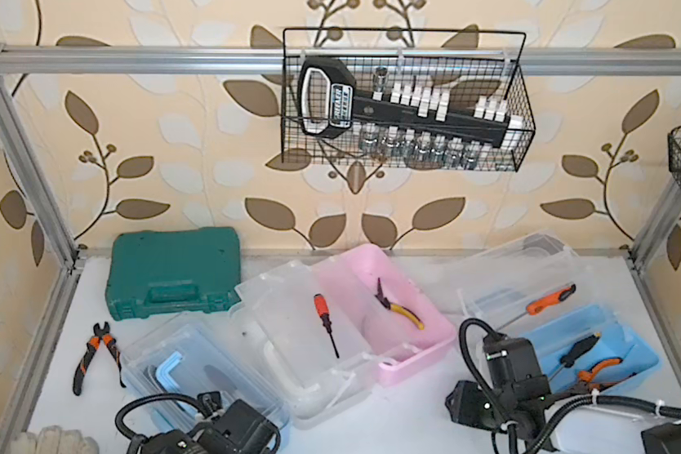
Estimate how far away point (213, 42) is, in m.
0.929
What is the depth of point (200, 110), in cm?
101.7
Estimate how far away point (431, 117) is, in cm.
83.8
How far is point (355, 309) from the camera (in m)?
1.078
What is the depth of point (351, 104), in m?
0.870
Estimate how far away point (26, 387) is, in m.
1.087
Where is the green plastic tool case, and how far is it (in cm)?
(155, 272), 115.8 cm
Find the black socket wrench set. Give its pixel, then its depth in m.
(398, 126), 0.882 m
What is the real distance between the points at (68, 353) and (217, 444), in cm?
55.2
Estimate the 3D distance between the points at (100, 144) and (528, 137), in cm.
72.5
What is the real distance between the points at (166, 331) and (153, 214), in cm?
32.5
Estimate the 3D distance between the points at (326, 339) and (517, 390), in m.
0.307
